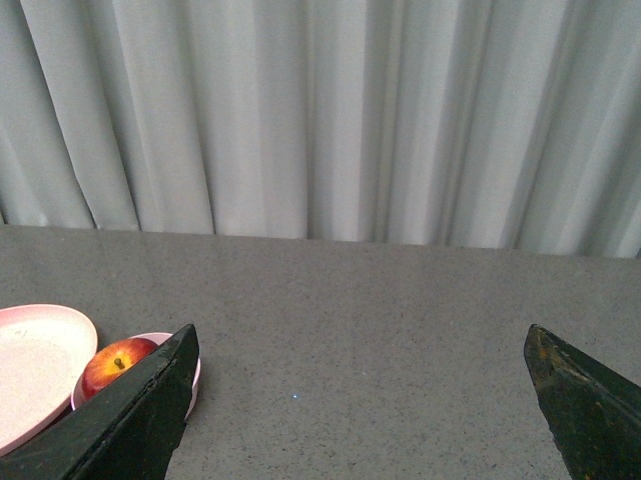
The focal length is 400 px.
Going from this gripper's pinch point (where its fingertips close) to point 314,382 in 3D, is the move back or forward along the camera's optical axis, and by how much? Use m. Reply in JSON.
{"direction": "forward", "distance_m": 0.350}

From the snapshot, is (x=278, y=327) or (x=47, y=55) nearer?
(x=278, y=327)

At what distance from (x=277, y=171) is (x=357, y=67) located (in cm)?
20.7

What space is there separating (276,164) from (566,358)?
619 millimetres

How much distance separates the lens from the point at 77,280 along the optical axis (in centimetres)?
62.3

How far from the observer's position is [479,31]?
1.905 feet

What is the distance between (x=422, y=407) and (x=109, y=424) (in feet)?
1.342

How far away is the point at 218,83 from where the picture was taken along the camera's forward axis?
613 millimetres

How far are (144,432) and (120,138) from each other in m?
0.715

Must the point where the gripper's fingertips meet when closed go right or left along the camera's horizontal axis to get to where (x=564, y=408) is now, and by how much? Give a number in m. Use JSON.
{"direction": "right", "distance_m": 0.045}

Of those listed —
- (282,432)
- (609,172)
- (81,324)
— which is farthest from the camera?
(609,172)

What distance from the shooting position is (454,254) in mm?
695

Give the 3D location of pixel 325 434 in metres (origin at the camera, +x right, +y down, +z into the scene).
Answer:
(0.004, 0.189, 0.394)

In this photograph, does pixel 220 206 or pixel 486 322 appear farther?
pixel 220 206

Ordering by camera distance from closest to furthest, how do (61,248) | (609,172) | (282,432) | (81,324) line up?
(282,432)
(81,324)
(609,172)
(61,248)

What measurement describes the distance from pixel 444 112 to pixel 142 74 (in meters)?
0.462

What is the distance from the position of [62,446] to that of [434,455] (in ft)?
1.265

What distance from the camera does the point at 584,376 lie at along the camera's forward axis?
7.9 cm

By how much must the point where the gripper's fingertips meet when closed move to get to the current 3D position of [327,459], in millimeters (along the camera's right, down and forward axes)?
(-2, 179, 271)

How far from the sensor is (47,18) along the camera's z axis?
0.557 m

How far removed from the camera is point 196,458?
37.4 centimetres

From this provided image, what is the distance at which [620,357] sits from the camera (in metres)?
0.487

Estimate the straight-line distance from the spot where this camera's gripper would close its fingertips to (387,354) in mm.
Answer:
408

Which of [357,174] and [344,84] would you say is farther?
[357,174]

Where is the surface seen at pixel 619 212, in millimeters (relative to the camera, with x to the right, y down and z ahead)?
(513, -56, 679)

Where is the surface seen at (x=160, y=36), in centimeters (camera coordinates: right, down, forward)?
(-23.1, -30.0, 56.9)

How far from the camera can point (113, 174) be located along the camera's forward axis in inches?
27.50
